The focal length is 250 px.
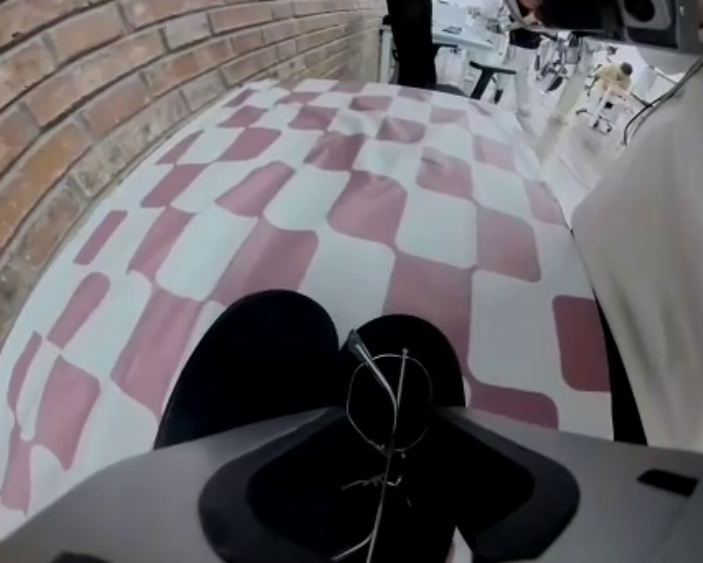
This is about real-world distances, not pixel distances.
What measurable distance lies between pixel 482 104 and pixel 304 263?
0.48m

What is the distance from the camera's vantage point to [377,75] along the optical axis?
153.1 cm

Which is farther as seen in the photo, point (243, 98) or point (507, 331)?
point (243, 98)

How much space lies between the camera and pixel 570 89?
168.8cm

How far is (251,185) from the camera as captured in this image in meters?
0.26

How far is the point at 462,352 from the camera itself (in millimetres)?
156

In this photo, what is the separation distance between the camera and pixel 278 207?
0.23 m

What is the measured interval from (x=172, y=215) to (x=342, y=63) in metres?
1.18

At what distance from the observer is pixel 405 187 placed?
9.72 inches

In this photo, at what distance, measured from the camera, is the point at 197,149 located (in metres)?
0.31

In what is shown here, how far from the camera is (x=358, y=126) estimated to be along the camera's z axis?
322 millimetres

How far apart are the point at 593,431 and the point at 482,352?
107mm

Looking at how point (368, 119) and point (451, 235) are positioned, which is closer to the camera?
point (451, 235)

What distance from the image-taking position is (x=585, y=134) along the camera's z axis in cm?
190.3

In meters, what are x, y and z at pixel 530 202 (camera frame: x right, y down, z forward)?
(0.205, -0.094, 0.238)

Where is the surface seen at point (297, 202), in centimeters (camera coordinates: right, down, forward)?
(-5.3, -7.7, 23.8)

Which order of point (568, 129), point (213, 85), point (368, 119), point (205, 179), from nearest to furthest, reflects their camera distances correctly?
point (205, 179)
point (368, 119)
point (213, 85)
point (568, 129)

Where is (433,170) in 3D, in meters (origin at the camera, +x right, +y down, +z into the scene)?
(0.092, -0.129, 0.264)

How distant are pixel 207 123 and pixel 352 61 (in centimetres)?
113.2

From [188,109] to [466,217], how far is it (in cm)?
51.2

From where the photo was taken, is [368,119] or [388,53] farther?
[388,53]

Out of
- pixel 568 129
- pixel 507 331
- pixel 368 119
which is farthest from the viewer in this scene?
pixel 568 129

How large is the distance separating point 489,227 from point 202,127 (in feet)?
1.49
